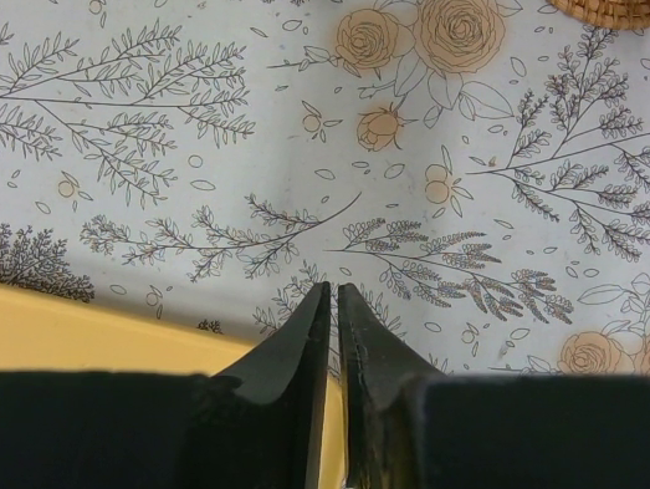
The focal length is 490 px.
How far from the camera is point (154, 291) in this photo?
0.745ft

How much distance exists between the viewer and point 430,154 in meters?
0.21

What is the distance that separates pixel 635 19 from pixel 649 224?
3.50 inches

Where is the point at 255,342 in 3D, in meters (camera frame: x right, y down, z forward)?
(-0.032, 0.045, 0.225)

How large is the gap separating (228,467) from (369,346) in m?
0.06

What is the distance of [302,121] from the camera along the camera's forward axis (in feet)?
0.71

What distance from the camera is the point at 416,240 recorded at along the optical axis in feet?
0.72

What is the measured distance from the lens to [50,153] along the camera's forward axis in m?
0.22

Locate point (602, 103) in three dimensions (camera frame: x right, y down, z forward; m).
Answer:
(0.122, -0.062, 0.209)

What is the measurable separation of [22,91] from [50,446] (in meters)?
0.24

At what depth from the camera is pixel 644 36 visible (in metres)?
0.20

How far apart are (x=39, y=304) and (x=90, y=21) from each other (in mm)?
130

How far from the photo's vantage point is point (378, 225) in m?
0.22

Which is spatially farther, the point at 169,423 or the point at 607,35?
the point at 607,35

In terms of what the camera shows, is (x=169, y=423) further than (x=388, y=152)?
No

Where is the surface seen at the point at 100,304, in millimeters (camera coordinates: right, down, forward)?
(-105, 28, 229)

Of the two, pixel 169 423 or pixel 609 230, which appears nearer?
pixel 169 423

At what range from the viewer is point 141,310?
0.749 feet

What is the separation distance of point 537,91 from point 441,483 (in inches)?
8.51

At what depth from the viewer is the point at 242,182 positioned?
0.723ft

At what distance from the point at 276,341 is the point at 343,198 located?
5.06 inches
